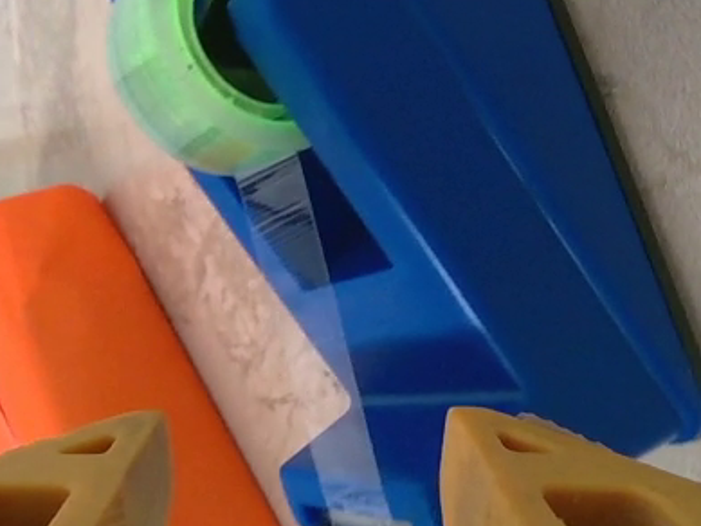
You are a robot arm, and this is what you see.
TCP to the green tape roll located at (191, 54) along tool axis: 4cm
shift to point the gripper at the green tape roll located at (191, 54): 2cm left, 4cm up
